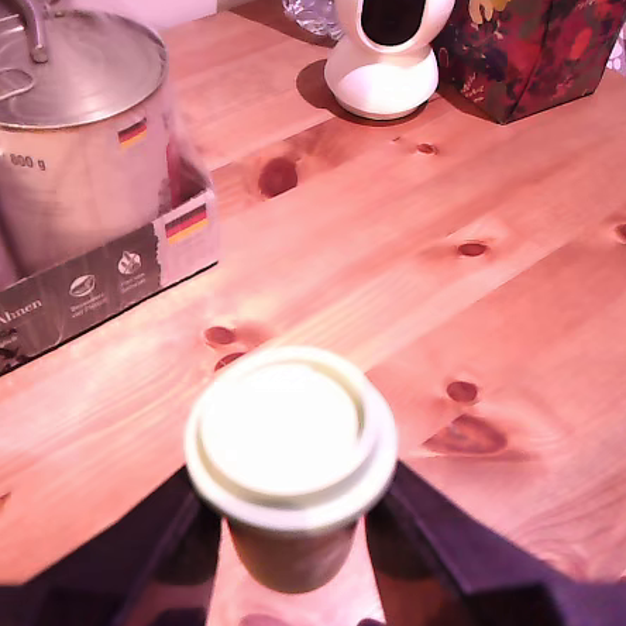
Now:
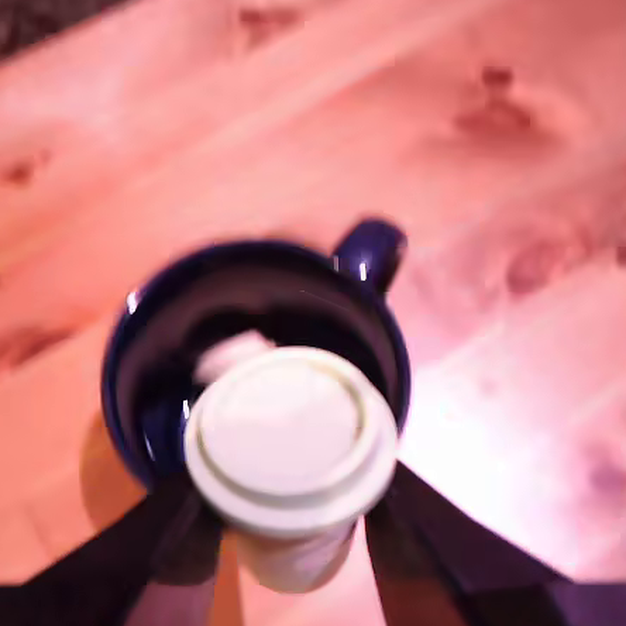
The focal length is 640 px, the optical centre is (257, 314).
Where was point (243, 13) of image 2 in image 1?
[210, 333]
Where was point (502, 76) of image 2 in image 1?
[466, 394]
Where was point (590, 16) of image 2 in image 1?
[539, 330]
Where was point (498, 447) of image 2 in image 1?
out of view
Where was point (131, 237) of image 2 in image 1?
hidden
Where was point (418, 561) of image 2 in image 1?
on the gripper
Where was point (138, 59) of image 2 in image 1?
[106, 385]
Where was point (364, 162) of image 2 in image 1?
hidden
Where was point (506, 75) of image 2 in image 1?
[470, 393]
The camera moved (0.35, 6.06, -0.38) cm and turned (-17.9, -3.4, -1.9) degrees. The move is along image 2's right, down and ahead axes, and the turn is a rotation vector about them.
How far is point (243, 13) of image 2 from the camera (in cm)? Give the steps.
Same point in image 1: (210, 333)
Lens distortion: small
Without the rotation = (210, 333) rotated by (17.9, 3.4, 1.9) degrees = (250, 127)
Disparity in y = 127 - 13 = 114 px
Pixels from centre = 127 - 314 = -187 px
Depth = (focal length * move down - pixels from centre * move ahead) / disparity = (640 * 6.06 - (-187) * (-0.38)) / 114 = (3878.4 - 71.06) / 114 = 3807.34 / 114 = 33.4 cm
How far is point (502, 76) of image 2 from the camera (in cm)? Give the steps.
Same point in image 1: (466, 394)
Lens distortion: small
Without the rotation = (466, 394) rotated by (17.9, 3.4, 1.9) degrees = (512, 200)
Disparity in y = 200 - 76 = 124 px
Pixels from centre = 200 - 314 = -114 px
Depth = (focal length * move down - pixels from centre * move ahead) / disparity = (640 * 6.06 - (-114) * (-0.38)) / 124 = (3878.4 - 43.32) / 124 = 3835.08 / 124 = 30.9 cm
